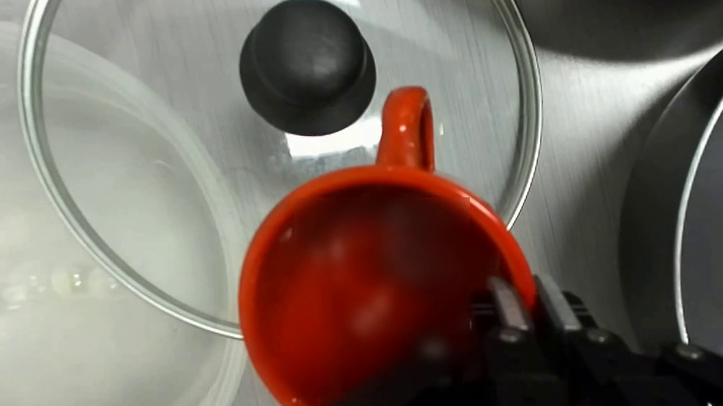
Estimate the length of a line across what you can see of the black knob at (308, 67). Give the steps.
Actual size ≈ 6.0 cm
Opposite edges: (249, 102), (362, 36)
Size in pixels = sqrt((362 - 249)^2 + (102 - 36)^2) = 131 px
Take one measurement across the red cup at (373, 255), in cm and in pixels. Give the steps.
Actual size ≈ 8.5 cm
Opposite edges: (244, 334), (473, 195)
Size in pixels = sqrt((473 - 244)^2 + (334 - 195)^2) = 268 px
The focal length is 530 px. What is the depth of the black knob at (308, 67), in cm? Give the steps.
Depth = focal length * actual size / size in pixels = 530 * 6.0 / 131 = 24.3 cm
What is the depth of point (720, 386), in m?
0.111
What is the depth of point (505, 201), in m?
0.304
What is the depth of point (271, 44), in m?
0.232
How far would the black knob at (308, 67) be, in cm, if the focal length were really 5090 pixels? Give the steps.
Depth = focal length * actual size / size in pixels = 5090 * 6.0 / 131 = 233.1 cm
